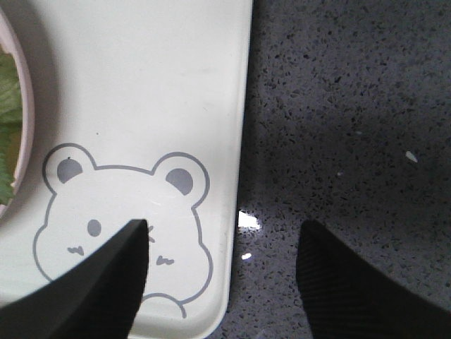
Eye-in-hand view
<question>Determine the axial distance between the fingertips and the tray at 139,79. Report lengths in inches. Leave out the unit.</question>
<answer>4.1</answer>
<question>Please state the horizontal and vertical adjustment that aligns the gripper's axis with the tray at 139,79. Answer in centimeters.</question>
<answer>4.8 to the left, then 4.0 up</answer>
